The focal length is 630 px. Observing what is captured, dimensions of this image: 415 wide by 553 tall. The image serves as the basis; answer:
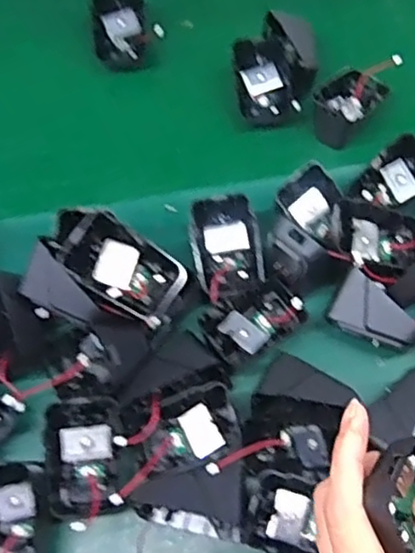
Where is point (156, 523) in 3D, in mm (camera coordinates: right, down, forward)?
(-30, 153, 395)

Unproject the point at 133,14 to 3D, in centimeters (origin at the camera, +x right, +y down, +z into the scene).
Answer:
(-5.9, -22.6, 56.9)

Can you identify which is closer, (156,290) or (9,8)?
(156,290)

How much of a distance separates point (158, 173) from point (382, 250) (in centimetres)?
28.7

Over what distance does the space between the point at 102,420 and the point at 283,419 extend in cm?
11.8

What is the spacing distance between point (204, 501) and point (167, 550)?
0.156ft

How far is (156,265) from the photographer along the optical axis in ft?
1.39

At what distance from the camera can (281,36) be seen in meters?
0.52

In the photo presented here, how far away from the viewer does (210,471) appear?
37.5cm

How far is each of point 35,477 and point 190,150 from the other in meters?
0.37

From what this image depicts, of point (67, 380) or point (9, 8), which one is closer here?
point (67, 380)

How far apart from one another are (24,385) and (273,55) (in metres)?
0.32

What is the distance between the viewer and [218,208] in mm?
450

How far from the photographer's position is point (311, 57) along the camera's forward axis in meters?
0.52

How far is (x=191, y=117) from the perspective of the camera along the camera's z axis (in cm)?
63.9

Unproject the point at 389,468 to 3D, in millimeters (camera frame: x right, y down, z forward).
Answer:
(73, 77, 240)

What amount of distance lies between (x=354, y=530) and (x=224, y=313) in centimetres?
21.7

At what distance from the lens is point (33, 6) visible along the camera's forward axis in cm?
63.1

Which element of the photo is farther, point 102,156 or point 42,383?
point 102,156

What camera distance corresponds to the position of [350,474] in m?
0.24

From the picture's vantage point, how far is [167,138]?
642 mm
